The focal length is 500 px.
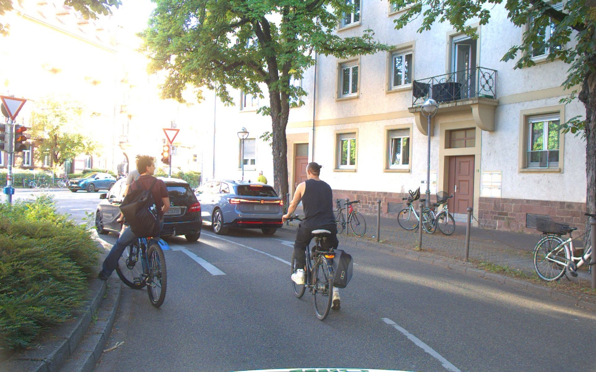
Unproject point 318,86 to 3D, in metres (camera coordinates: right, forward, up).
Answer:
(0.71, 23.62, 4.32)

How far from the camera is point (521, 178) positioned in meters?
15.2

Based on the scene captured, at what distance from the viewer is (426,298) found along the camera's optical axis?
684 centimetres

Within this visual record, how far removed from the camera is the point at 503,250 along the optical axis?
11.1 metres

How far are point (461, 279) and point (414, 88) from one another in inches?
430

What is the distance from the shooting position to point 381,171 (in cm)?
2055

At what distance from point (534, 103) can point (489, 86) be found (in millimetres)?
1819

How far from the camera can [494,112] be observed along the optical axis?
15997 millimetres

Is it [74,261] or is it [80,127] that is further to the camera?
[80,127]

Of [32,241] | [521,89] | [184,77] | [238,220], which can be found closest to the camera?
[32,241]

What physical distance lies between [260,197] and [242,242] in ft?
6.08

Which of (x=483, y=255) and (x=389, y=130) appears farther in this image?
(x=389, y=130)

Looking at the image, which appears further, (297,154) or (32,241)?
(297,154)

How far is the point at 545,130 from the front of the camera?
14590 millimetres

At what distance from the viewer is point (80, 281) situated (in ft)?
17.0

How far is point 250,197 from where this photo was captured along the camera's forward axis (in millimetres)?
13842

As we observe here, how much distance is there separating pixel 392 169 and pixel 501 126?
199 inches

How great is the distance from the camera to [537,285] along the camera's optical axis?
7.77 m

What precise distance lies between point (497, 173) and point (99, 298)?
13542 millimetres

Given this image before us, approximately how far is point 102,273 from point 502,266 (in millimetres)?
6675

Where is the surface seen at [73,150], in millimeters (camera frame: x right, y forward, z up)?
(-21753, 47488, 2960)

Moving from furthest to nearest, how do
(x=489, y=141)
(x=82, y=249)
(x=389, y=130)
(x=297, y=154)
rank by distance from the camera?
(x=297, y=154) → (x=389, y=130) → (x=489, y=141) → (x=82, y=249)

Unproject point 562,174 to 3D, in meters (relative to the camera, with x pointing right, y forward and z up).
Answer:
(7.23, 13.93, 0.23)
